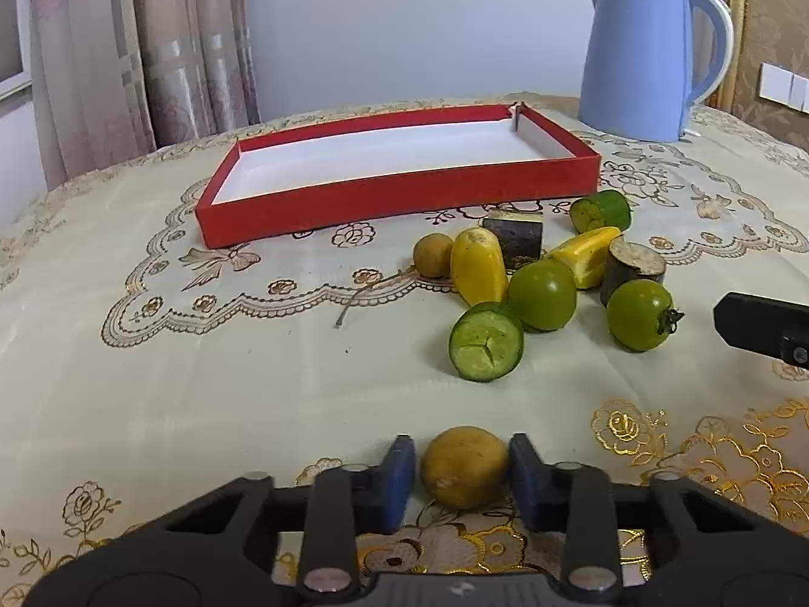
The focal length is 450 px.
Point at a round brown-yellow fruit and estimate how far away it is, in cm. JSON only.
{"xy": [466, 464], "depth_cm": 13.5}
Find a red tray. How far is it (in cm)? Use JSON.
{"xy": [261, 202], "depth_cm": 28.1}
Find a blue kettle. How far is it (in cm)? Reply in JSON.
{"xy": [640, 93], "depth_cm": 48.3}
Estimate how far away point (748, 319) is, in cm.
12.1
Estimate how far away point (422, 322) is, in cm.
23.4
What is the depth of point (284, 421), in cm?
18.1
